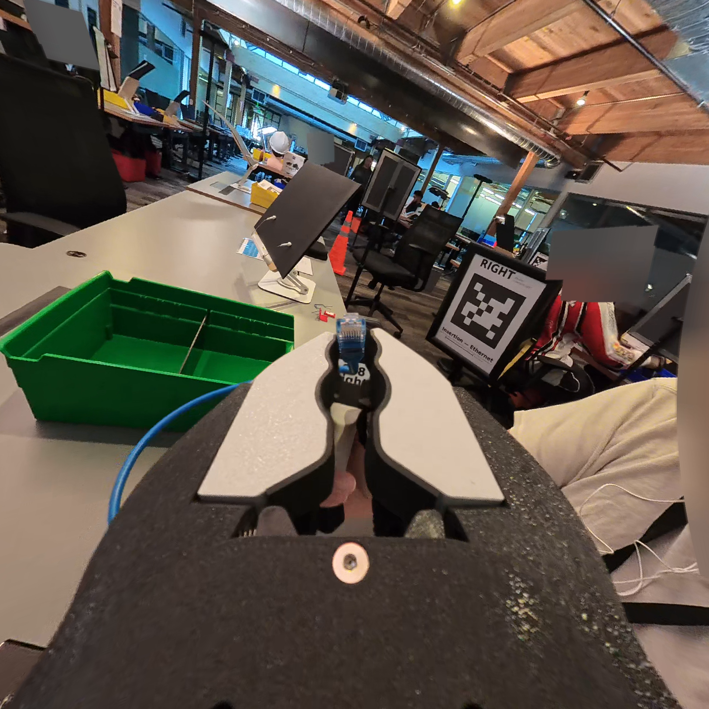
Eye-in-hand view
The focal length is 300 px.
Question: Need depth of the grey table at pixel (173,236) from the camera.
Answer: About 38.4 in.

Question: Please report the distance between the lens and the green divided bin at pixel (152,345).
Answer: About 19.0 in.

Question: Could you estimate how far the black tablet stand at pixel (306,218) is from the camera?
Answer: About 31.5 in.

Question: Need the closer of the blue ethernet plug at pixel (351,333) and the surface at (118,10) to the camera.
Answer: The blue ethernet plug at pixel (351,333).

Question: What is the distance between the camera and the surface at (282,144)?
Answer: About 134.5 in.

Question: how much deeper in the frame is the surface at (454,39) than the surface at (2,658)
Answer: About 168.4 in.

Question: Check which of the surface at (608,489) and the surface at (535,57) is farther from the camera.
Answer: The surface at (535,57).

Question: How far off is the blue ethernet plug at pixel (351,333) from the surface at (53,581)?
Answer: About 12.4 in.

